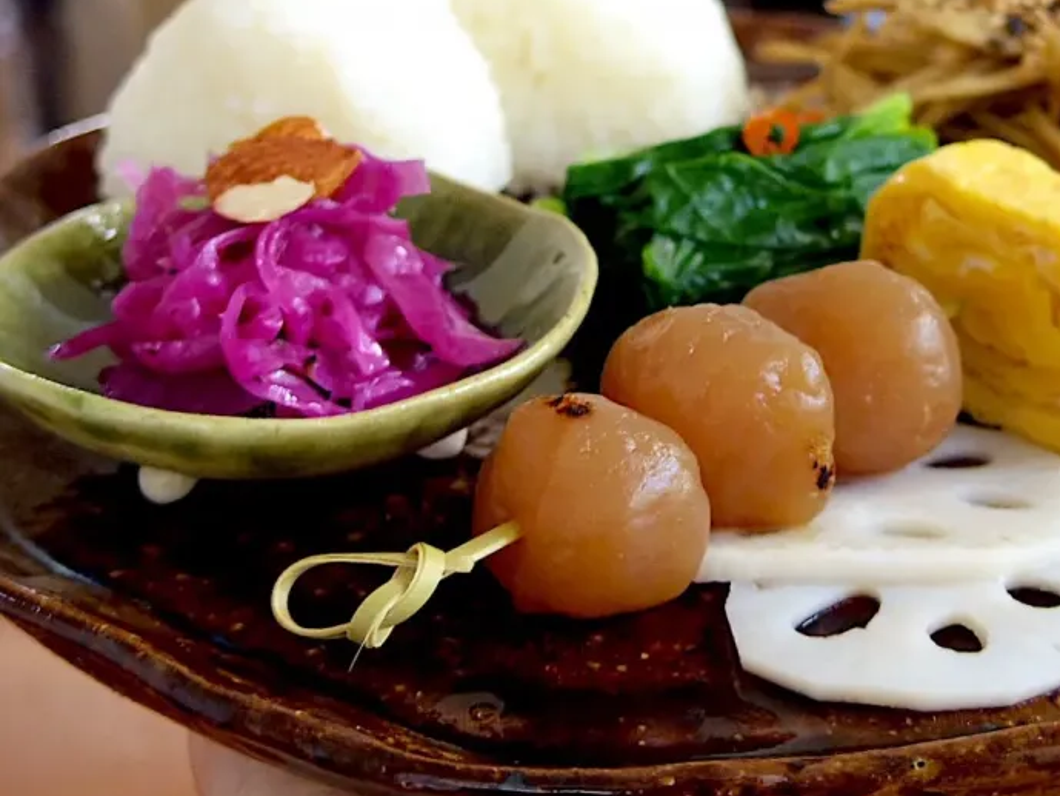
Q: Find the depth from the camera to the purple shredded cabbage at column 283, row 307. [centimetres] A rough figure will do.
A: I'd estimate 29 centimeters.
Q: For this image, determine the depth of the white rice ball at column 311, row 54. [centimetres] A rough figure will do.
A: The depth is 34 centimeters.
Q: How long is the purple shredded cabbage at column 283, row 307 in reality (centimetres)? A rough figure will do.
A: It comes to about 6 centimeters.
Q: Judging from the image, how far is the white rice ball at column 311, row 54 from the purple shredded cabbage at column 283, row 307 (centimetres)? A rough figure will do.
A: Approximately 6 centimeters.
